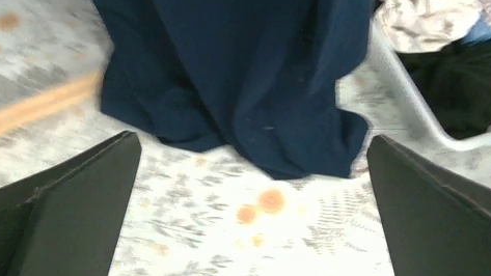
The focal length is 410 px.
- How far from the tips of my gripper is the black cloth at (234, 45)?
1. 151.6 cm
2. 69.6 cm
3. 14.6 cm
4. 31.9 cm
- 4. 31.9 cm
